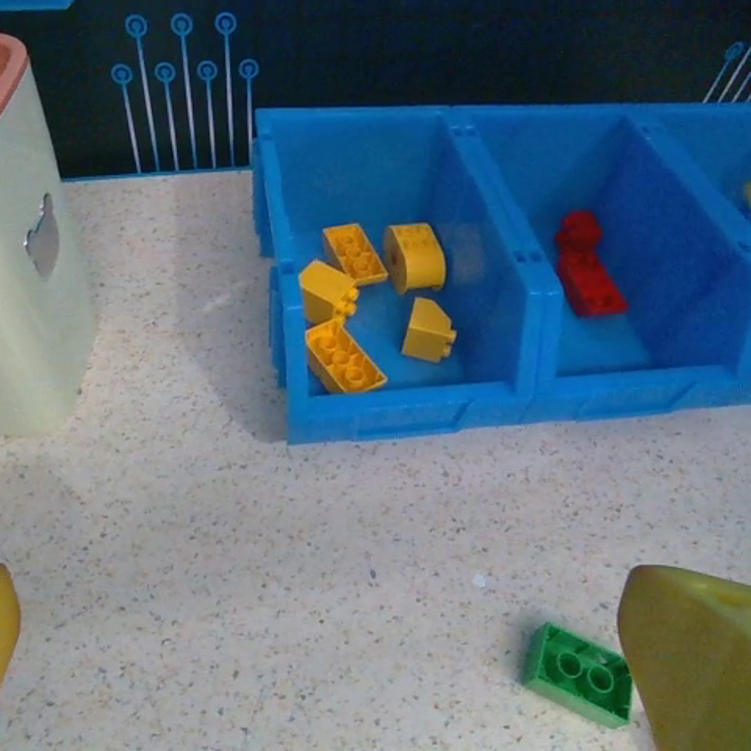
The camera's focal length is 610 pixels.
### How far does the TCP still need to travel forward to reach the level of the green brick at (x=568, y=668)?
14.6 cm in the pointing direction.

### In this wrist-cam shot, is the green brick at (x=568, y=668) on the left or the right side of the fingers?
Going by the photo, right.

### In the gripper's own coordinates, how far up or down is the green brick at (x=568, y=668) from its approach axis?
It's 20.7 cm down in the gripper's frame.

